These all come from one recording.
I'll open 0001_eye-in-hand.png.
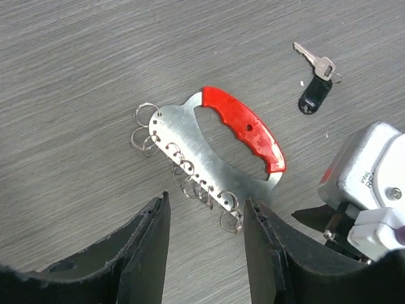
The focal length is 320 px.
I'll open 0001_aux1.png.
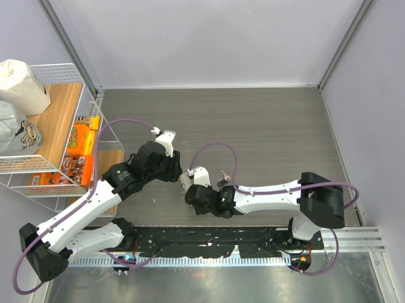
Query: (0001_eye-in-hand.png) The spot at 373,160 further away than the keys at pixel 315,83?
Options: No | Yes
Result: No
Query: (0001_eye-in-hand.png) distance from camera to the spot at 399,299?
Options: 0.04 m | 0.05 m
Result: 0.04 m
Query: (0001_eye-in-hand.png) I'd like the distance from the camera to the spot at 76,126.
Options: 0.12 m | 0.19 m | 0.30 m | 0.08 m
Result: 0.30 m
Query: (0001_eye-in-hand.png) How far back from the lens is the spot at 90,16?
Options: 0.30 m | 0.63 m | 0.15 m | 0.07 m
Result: 0.30 m
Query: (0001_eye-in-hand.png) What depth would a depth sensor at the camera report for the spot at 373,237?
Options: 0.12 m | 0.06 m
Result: 0.12 m
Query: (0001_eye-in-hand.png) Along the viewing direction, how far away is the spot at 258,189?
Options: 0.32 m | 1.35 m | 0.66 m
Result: 0.32 m
